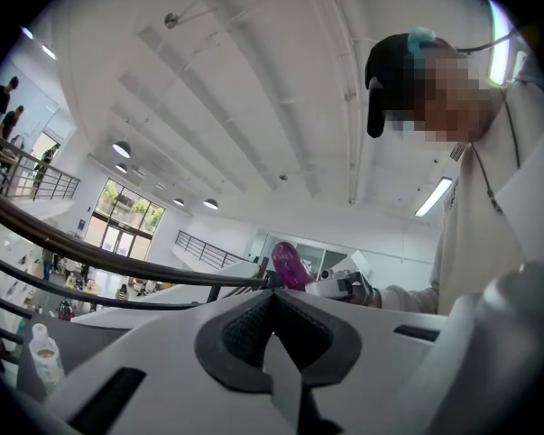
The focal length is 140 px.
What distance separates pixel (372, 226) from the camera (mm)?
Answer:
approx. 3029 millimeters
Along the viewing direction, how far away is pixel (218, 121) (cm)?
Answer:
approx. 255.7 centimeters
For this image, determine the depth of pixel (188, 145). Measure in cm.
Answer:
approx. 351.2 centimeters
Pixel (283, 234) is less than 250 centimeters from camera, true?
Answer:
no
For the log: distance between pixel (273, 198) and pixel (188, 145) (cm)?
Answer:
approx. 328.6 centimeters
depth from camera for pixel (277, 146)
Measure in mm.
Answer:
approx. 2987 millimeters
